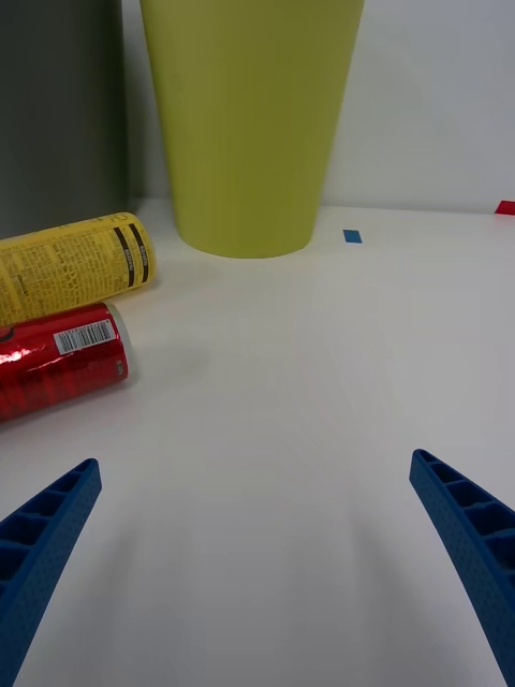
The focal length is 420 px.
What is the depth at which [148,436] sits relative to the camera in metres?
0.245

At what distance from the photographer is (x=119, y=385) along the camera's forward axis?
27.8 centimetres

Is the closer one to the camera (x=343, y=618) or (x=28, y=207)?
(x=343, y=618)

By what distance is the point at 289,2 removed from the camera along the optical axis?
0.961 ft

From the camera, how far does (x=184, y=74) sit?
1.107 ft

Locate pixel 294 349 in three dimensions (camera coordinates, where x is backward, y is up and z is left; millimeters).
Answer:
(-318, -4, -29)

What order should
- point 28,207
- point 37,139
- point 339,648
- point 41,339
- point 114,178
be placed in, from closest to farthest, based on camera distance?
point 339,648
point 41,339
point 37,139
point 28,207
point 114,178

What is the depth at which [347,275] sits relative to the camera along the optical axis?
41.7 centimetres

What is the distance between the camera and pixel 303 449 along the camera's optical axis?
243mm

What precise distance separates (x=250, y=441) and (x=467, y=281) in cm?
29.9

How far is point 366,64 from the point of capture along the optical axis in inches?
18.87

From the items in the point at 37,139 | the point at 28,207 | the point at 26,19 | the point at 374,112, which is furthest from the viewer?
the point at 374,112

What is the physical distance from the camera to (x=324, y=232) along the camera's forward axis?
50.3 cm

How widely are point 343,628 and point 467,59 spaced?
1.891 ft

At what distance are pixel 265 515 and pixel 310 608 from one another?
0.046m

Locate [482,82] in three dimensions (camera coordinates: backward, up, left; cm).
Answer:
(-49.1, 30.9, -26.6)

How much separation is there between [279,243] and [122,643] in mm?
359

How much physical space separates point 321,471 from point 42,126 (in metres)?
0.364

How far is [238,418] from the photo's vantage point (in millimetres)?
260

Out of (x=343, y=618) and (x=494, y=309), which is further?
(x=494, y=309)

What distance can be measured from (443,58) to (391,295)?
30.8 centimetres

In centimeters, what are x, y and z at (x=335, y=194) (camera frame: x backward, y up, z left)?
(-57.4, 20.5, -10.8)

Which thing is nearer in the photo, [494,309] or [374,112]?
[494,309]
